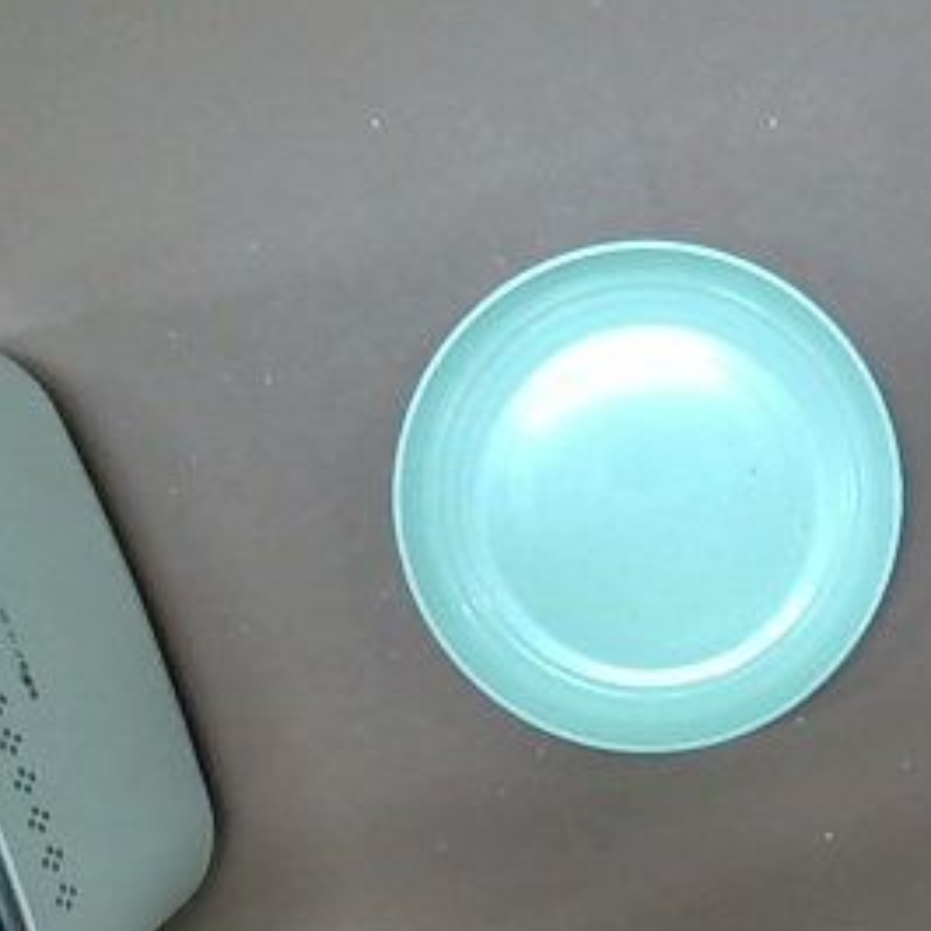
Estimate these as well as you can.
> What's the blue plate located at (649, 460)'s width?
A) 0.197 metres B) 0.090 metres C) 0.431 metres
A
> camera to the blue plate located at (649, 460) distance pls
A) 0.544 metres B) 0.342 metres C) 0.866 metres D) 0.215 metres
A
